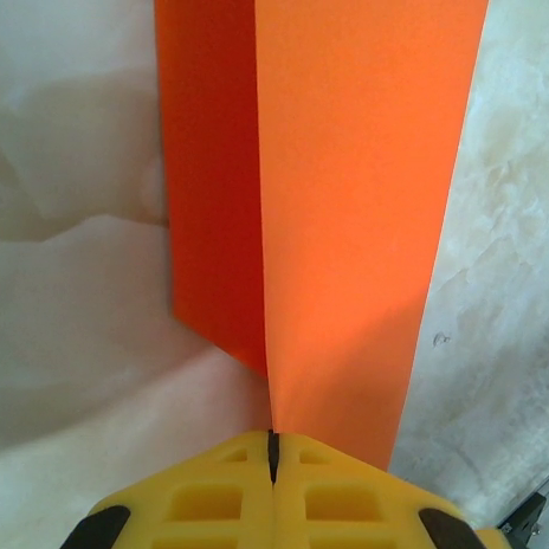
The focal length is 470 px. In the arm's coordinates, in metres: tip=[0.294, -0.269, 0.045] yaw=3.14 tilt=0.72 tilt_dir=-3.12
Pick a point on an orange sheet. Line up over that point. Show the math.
Orange sheet: at (357, 88)
Spot straight below the gripper: (192, 387)
Gap right in the image ≈ 0.038 m
Gap up in the image ≈ 0.067 m
Image right, in the arm's axes = (cos(yaw), sin(yaw)) = (cos(3.14), sin(3.14)) = (-1.000, 0.002)
Image up, in the arm's axes = (-sin(yaw), cos(yaw)) = (-0.002, -1.000)
Move = gap right × image right + gap up × image up = 0.038 × (-1.000, 0.002) + 0.067 × (-0.002, -1.000) = (-0.038, -0.067) m
New position = tip + move = (0.294, -0.269) + (-0.038, -0.067) = (0.256, -0.336) m
Distance to move = √((-0.038)² + (-0.067)²) = 0.077 m
Already lined up (within 0.02 m)? 0.077 ≥ 0.02, so no
